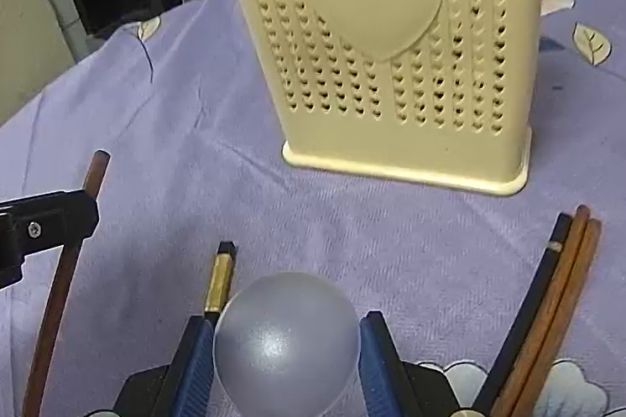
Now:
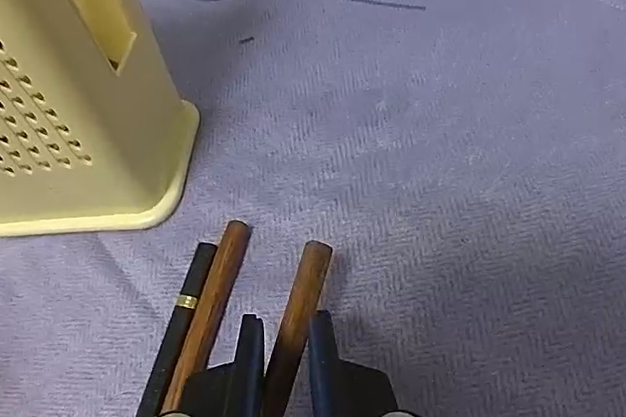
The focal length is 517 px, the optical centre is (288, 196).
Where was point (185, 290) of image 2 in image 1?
[553, 240]
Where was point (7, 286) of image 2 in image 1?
[370, 210]
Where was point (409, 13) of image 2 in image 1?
out of view
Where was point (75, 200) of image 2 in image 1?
[458, 159]
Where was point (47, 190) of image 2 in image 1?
[439, 145]
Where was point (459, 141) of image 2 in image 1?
out of view
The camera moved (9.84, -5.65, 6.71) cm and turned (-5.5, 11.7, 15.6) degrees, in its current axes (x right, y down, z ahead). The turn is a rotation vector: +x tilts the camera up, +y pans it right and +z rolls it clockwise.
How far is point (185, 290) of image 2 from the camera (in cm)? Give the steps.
Match in image 1: (553, 240)
Lens distortion: too large to triangulate
Depth by eye ≈ 15.7 cm
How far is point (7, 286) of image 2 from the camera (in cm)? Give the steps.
Match in image 1: (370, 210)
Lens distortion: too large to triangulate
Depth by eye ≈ 18.2 cm
